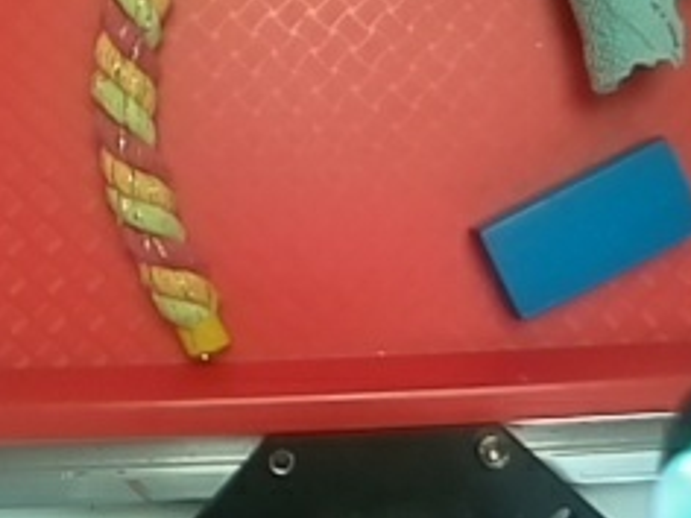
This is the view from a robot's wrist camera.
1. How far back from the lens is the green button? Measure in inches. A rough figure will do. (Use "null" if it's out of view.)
null
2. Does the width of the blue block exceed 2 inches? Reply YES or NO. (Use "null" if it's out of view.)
NO
